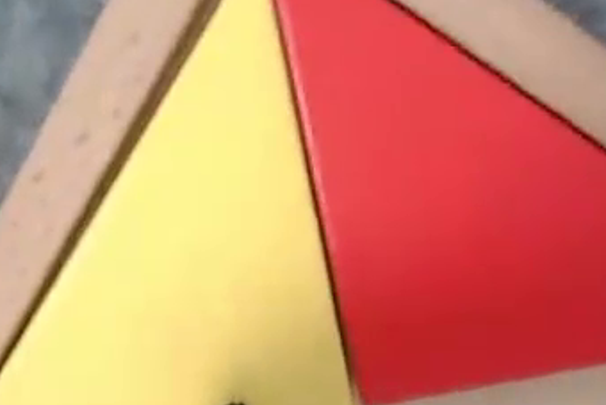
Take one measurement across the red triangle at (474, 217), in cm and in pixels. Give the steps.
Physical size: about 5.0 cm
Endpoints: (358, 384), (549, 111)
Size in the image = sqrt((549 - 358)^2 + (384 - 111)^2) = 333 px
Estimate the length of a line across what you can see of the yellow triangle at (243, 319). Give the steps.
Physical size: about 4.9 cm
Endpoints: (90, 227), (348, 382)
Size in the image = sqrt((348 - 90)^2 + (382 - 227)^2) = 301 px
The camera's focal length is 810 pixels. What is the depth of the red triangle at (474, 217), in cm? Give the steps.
Depth = focal length * physical size / size in the image = 810 * 5.0 / 333 = 12.2 cm
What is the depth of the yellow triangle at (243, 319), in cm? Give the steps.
Depth = focal length * physical size / size in the image = 810 * 4.9 / 301 = 13.2 cm
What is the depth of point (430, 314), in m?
0.13
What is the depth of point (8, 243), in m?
0.13
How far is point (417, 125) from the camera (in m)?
0.12
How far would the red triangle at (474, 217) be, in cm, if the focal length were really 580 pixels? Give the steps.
Depth = focal length * physical size / size in the image = 580 * 5.0 / 333 = 8.7 cm
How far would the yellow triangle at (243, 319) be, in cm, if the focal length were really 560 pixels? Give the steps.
Depth = focal length * physical size / size in the image = 560 * 4.9 / 301 = 9.1 cm
